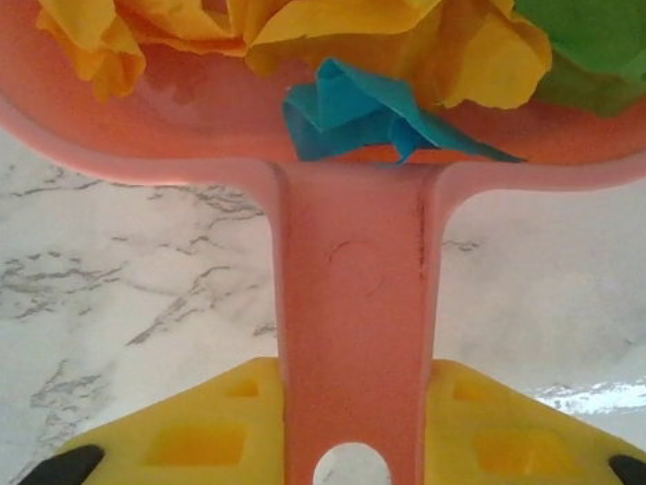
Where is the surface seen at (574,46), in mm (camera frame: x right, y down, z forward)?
(41, -32, 85)

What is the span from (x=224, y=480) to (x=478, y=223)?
0.076m

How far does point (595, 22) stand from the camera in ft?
0.271

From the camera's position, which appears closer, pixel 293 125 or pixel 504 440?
pixel 504 440

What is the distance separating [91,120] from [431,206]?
2.49 inches

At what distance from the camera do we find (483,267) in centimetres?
11.8

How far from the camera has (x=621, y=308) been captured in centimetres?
11.8

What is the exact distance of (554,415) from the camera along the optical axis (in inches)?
2.95

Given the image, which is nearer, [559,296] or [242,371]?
[242,371]

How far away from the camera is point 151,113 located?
11.1 centimetres

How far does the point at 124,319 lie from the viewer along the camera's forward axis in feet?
0.406

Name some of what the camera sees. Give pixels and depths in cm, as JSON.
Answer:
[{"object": "pink dustpan", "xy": [354, 312], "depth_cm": 8.6}]

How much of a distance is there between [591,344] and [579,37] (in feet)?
0.226

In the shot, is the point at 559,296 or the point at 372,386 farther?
the point at 559,296

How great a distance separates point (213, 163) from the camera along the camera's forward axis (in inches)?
3.11

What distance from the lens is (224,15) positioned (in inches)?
3.88

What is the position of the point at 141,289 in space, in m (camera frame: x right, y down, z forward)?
(-0.040, 0.010, 0.122)

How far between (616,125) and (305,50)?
0.189ft
